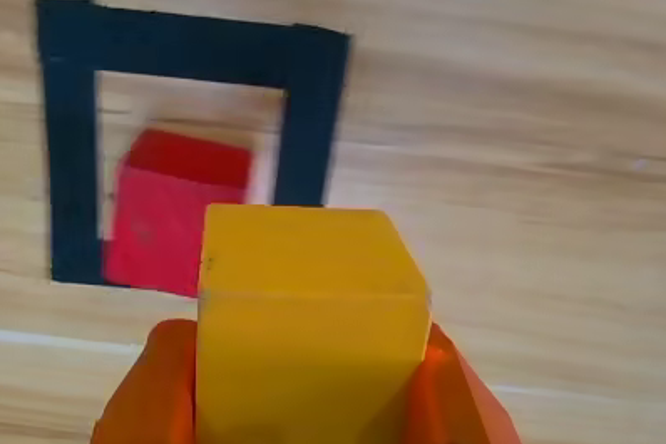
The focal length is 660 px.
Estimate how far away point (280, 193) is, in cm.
23.7
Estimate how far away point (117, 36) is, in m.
0.212
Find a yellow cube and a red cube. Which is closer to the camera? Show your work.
Yellow cube: pixel (315, 317), depth ~ 11.5 cm
Red cube: pixel (173, 175), depth ~ 19.6 cm
Compare the depths: 11.5 < 19.6
Closer to the camera: yellow cube
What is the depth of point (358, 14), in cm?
20.6
